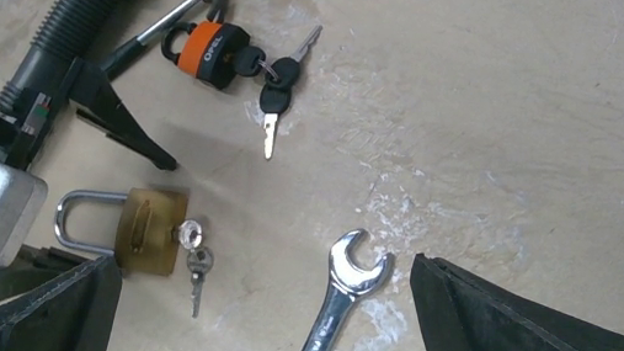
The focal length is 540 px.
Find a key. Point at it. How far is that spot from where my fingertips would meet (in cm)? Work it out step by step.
Where the fingertips would meet: pixel (264, 280), depth: about 14.6 cm
Key: pixel (200, 258), depth: about 35.5 cm
Forward = object depth - fingertip depth = 35.5 - 14.6 = 20.9 cm
Right of the fingertips: about -4.6 cm
Down from the fingertips: about 3.7 cm
Distance = sqrt(forward^2 + right^2 + down^2) = sqrt(20.9^2 + (-4.6)^2 + 3.7^2) = 21.7 cm
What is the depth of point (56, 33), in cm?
44.3
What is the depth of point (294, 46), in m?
0.38
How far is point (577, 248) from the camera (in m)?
0.26
